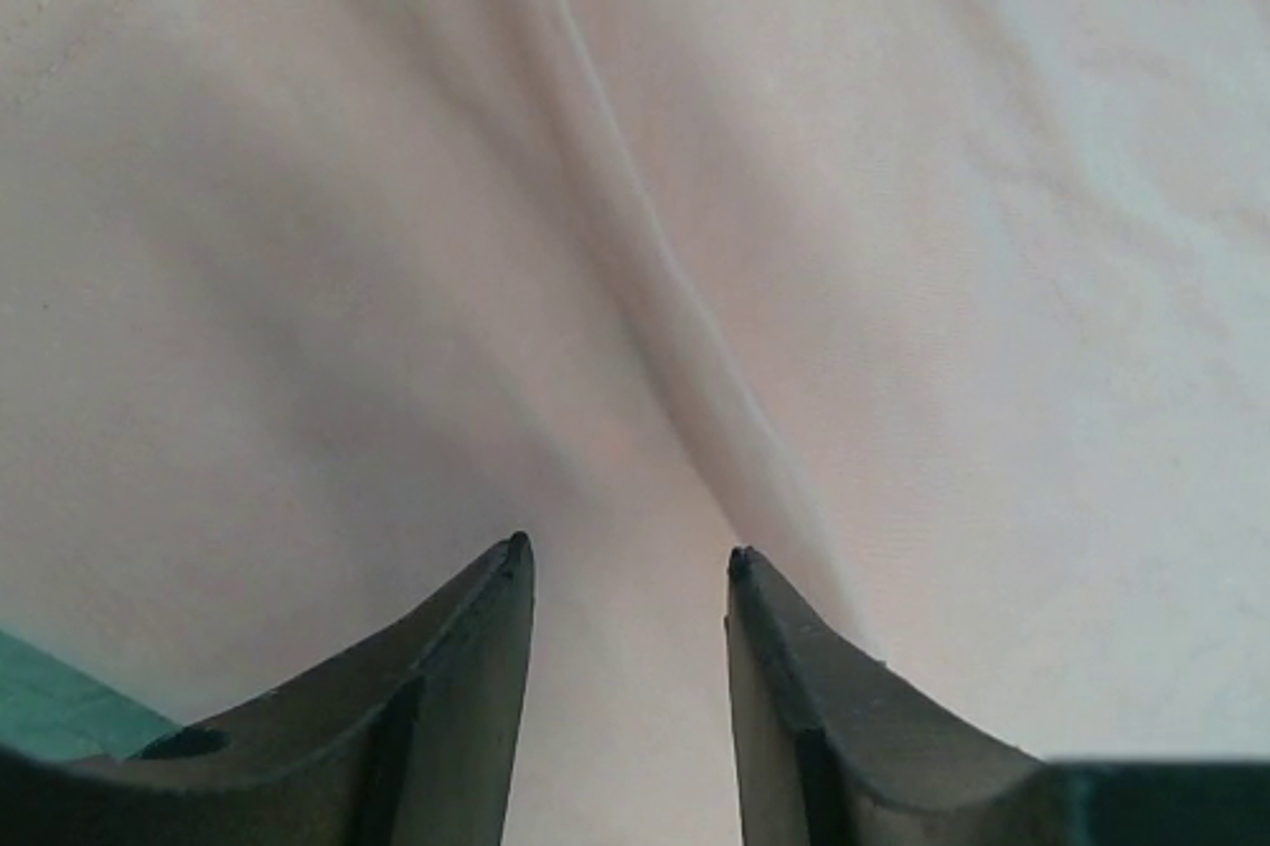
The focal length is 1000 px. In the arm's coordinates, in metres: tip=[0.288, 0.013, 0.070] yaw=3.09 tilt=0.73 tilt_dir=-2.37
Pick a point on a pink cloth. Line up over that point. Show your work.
Pink cloth: at (877, 207)
Spot straight below the gripper: (483, 443)
Error right in the image ≈ 0.095 m
Error up in the image ≈ 0.041 m
Image right, in the arm's axes = (cos(yaw), sin(yaw)) = (cos(3.09), sin(3.09)) = (-0.999, 0.052)
Image up, in the arm's axes = (-sin(yaw), cos(yaw)) = (-0.052, -0.999)
Move = error right * image right + error up * image up = 0.095 * (-0.999, 0.052) + 0.041 * (-0.052, -0.999) = (-0.097, -0.036) m
Target = tip + move = (0.288, 0.013) + (-0.097, -0.036) = (0.191, -0.023) m
Length of the move = sqrt((-0.097)^2 + (-0.036)^2) = 0.103 m
Lined up before moving (within 0.02 m)? 0.103 >= 0.02, so no
